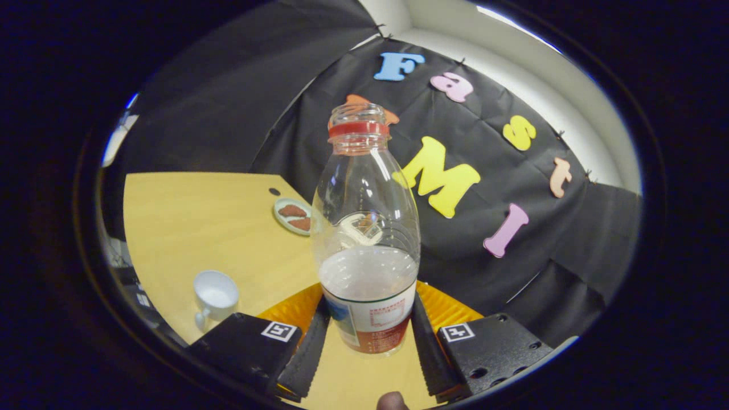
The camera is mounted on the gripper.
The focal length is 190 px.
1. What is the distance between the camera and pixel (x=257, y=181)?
776 millimetres
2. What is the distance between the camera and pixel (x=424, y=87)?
772 millimetres
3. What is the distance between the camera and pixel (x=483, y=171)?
759 millimetres
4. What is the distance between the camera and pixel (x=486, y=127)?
730 millimetres
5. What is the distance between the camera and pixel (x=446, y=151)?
787 millimetres
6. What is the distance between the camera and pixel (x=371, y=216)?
88 millimetres
